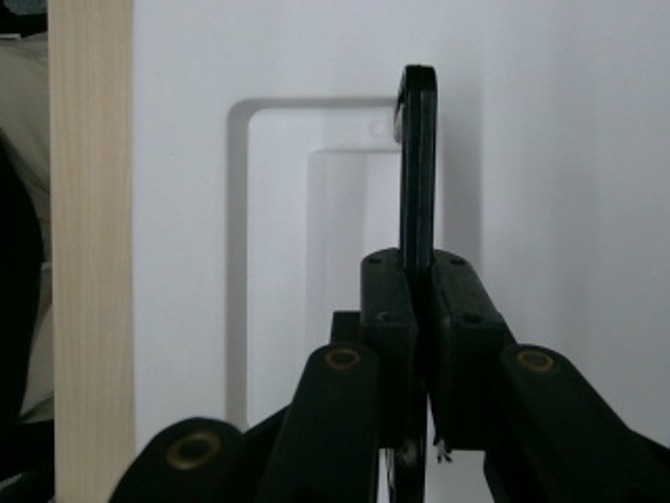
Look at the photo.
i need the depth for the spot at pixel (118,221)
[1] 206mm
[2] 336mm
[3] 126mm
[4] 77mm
[2]

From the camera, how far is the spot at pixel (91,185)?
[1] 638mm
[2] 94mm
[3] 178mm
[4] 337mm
[4]

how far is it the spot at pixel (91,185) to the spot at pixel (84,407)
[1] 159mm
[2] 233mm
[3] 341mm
[1]

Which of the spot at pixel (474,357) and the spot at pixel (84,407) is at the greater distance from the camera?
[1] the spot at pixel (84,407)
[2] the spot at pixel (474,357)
[1]

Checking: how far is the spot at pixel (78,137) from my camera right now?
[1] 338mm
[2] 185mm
[1]

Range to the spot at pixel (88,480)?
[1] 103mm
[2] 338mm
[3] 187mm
[2]

